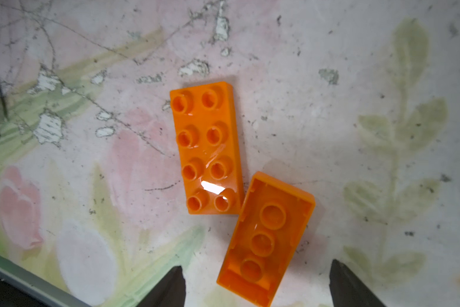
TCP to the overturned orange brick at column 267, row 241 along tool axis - 13 mm
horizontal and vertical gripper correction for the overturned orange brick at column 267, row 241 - right: 5 mm, then up: 7 mm
